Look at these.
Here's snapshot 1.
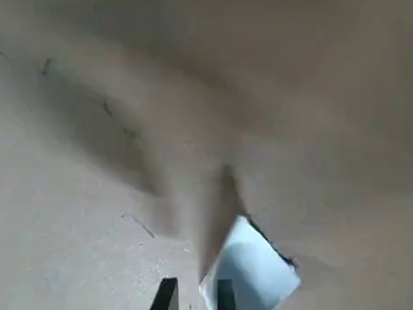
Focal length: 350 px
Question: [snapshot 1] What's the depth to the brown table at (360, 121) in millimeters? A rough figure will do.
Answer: About 171 millimeters.

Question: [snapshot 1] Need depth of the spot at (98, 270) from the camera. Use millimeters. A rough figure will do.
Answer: About 176 millimeters.

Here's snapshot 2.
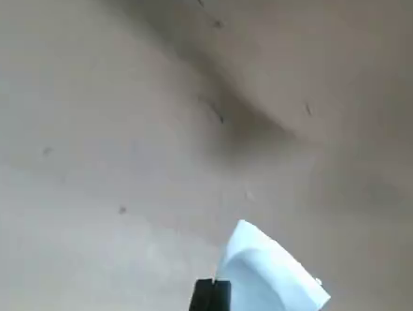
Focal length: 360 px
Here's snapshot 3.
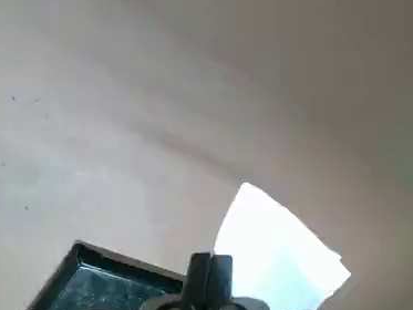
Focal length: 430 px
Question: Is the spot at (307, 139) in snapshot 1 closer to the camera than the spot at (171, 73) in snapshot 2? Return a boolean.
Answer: True

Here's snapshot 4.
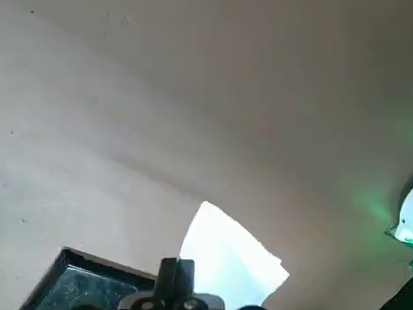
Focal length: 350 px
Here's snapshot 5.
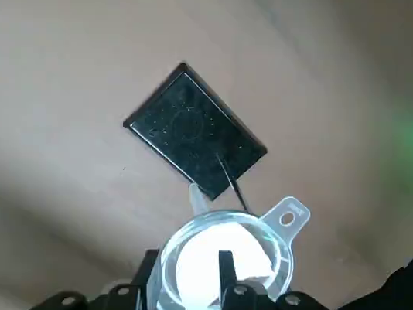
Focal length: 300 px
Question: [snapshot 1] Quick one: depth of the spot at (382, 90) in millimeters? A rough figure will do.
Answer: About 167 millimeters.

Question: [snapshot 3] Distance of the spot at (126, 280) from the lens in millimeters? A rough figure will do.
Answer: About 456 millimeters.

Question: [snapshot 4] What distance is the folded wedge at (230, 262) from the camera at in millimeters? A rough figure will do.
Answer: About 171 millimeters.

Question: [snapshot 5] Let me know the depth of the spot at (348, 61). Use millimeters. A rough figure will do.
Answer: About 490 millimeters.

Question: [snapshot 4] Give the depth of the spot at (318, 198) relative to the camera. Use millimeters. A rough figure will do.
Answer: About 518 millimeters.

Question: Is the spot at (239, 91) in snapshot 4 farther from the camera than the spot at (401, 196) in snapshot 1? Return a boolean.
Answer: True

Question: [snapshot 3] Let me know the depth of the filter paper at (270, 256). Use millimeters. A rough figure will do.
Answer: About 172 millimeters.

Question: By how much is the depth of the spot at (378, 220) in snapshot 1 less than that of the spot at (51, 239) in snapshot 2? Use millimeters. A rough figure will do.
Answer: 43 millimeters.

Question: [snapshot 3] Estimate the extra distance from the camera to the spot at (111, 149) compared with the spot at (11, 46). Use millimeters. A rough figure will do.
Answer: About 66 millimeters.

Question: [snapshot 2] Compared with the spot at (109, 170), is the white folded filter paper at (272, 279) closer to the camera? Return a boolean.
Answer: True

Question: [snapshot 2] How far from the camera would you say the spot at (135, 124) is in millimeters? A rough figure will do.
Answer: About 216 millimeters.

